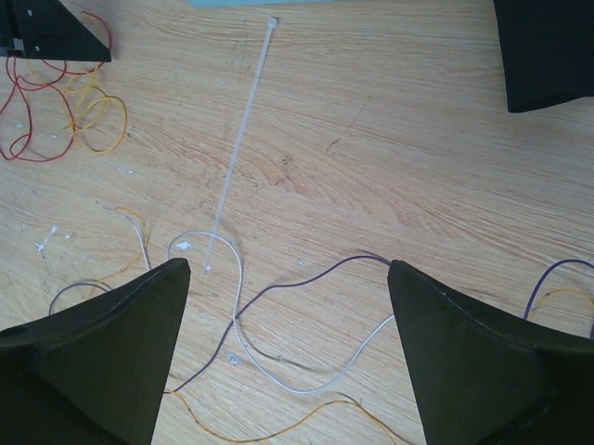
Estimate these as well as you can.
Q: What depth does the camera see point [109, 148] at (inches)?
A: 15.7 inches
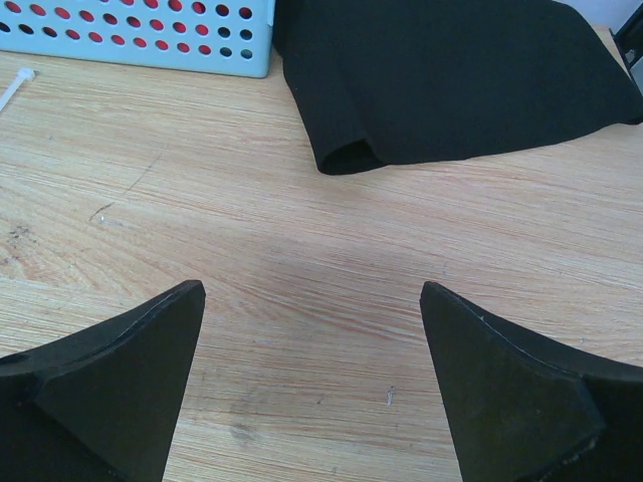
Q: What depth does the camera see point [553, 280] at (inches)?
A: 9.8 inches
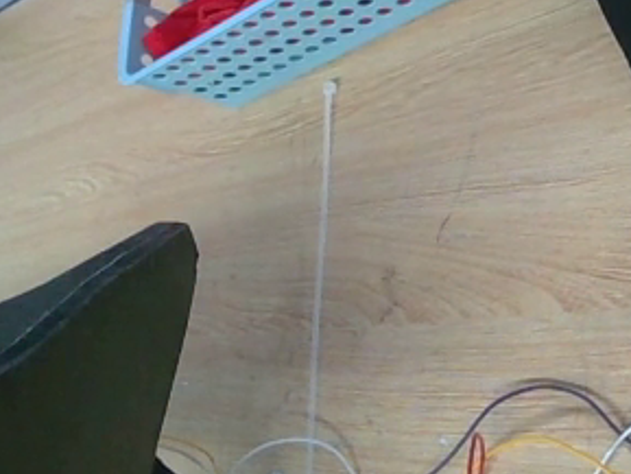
Q: What depth does the camera see point [322, 250] at (inches)?
A: 19.9 inches
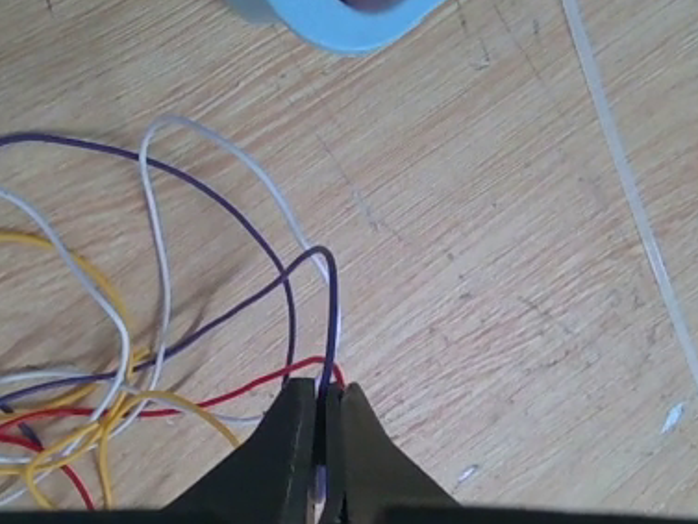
Q: What depth does the camera see point [610, 343] at (inches)?
A: 11.8 inches
